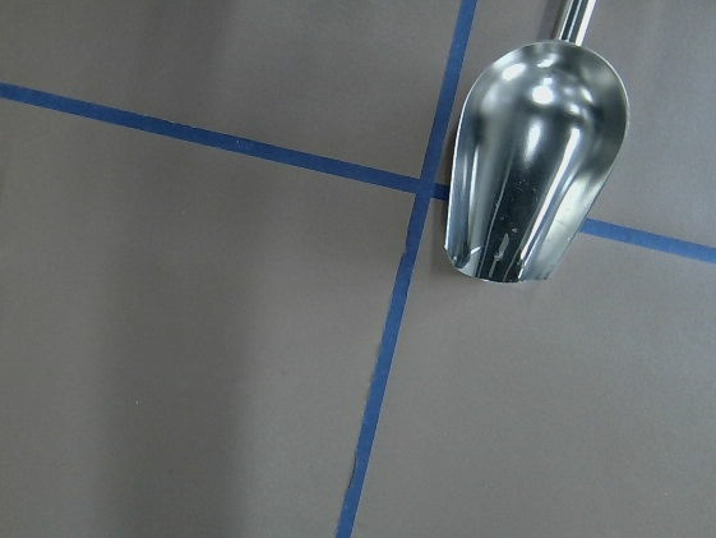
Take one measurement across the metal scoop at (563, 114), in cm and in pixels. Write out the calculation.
Real span ≈ 9.3 cm
Edge pixels: (476, 79), (623, 139)
Apparent span = √((623 - 476)² + (139 - 79)²) = 159 px
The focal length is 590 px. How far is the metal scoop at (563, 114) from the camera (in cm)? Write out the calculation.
Depth = focal length · real span / apparent span = 590 · 9.3 / 159 = 34.5 cm
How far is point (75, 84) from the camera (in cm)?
38.0
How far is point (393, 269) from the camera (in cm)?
38.7
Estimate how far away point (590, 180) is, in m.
0.35
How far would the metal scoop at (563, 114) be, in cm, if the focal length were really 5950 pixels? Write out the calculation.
Depth = focal length · real span / apparent span = 5950 · 9.3 / 159 = 348.0 cm
